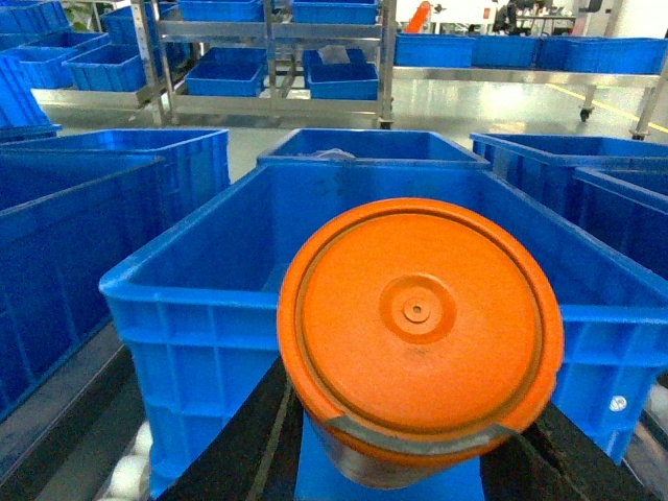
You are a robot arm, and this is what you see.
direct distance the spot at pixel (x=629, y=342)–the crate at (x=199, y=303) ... 21.7 cm
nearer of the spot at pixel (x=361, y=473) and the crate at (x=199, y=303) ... The spot at pixel (x=361, y=473)
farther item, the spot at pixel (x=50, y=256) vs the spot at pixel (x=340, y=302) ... The spot at pixel (x=50, y=256)
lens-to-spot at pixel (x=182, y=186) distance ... 76.9 cm
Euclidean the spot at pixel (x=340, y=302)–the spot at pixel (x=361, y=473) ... 3.4 cm
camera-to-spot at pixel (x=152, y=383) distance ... 24.2 cm
